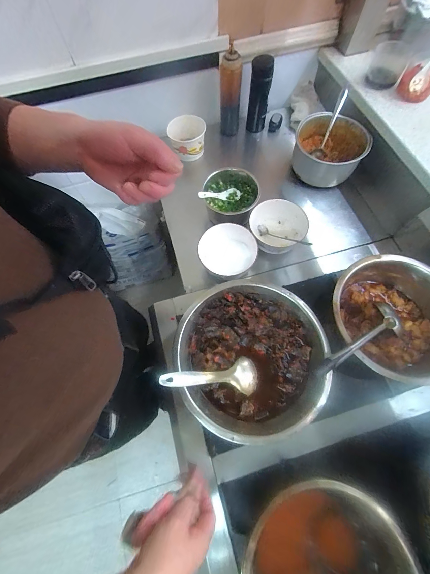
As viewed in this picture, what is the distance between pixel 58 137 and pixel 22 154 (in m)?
0.055

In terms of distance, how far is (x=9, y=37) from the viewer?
1.894 feet

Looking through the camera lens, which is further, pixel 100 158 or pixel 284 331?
pixel 284 331

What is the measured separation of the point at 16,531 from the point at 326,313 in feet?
4.904

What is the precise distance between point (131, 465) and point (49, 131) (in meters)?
1.323

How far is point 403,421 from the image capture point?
573mm

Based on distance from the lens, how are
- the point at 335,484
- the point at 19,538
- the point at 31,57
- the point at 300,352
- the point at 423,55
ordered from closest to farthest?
1. the point at 335,484
2. the point at 300,352
3. the point at 31,57
4. the point at 423,55
5. the point at 19,538

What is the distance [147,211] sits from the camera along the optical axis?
44.59 inches

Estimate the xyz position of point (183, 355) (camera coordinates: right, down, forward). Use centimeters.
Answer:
(-6.6, 14.2, 55.1)

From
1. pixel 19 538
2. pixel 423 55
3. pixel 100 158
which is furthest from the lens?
pixel 19 538

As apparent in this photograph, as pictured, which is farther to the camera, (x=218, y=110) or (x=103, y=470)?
(x=103, y=470)

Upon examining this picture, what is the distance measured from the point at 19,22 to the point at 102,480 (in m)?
1.554

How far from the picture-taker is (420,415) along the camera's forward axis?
57.1cm

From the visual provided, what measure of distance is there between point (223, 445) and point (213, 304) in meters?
0.285

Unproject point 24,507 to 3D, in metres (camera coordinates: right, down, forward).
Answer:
(-0.817, 0.936, 1.143)

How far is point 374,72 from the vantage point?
29.35 inches

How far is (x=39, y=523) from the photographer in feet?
3.627

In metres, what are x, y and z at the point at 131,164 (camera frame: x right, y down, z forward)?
(-0.100, -0.147, 0.303)

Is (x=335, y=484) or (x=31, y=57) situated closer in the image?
(x=335, y=484)

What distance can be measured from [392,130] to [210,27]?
0.545m

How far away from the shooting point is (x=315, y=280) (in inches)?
25.99

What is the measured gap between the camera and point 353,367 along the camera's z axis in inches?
23.69

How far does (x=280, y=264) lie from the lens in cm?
70.4
